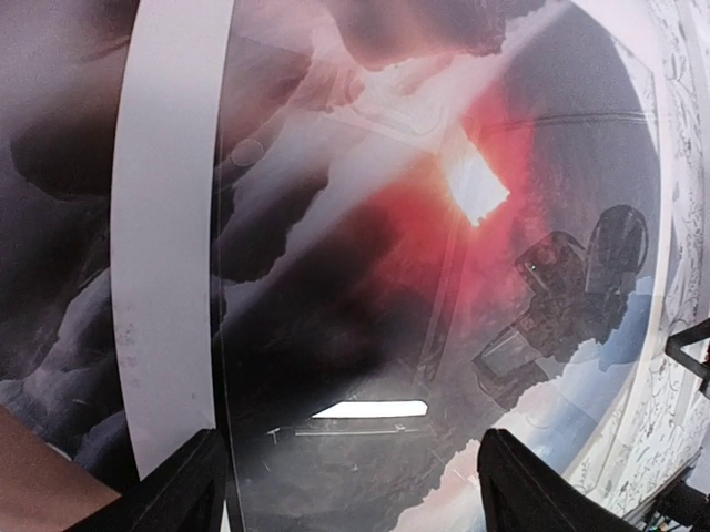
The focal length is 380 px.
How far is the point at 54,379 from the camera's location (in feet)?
0.247

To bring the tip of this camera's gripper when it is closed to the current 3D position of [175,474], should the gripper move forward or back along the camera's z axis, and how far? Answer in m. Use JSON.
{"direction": "back", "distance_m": 0.026}

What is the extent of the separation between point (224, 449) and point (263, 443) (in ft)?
0.040

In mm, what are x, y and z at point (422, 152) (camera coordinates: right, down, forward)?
(21, -33, 110)

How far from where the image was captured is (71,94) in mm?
69

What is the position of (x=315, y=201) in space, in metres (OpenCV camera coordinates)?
(-0.010, -0.016, 0.099)

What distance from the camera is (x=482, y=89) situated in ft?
0.384

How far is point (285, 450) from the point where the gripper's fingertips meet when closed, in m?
0.024

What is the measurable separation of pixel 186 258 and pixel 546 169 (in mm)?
132

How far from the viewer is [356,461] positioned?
0.116 meters

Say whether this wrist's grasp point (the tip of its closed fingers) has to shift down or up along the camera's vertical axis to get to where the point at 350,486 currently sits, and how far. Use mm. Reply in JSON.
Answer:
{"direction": "down", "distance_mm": 27}

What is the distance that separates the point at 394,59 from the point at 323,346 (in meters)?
0.088

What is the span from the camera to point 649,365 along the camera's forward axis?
21.5 centimetres

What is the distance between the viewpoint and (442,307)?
4.74 inches

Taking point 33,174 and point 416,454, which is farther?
point 416,454

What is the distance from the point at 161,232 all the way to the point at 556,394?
179 mm

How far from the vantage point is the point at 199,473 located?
0.075 m

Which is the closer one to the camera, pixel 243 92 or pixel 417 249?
pixel 243 92

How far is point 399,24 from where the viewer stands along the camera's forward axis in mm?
102

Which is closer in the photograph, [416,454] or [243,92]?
[243,92]

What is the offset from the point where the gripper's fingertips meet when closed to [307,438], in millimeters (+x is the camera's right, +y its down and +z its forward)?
(-14, 3, 13)

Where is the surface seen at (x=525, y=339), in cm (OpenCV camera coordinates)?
(7.1, 3.2, 14.1)

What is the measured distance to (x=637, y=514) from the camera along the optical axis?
31.4 centimetres

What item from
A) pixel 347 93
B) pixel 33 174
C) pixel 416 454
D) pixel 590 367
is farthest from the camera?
pixel 590 367

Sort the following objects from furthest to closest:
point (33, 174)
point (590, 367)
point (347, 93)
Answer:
point (590, 367) → point (347, 93) → point (33, 174)

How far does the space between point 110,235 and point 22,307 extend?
0.105 feet

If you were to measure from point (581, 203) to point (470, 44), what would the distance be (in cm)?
8.6
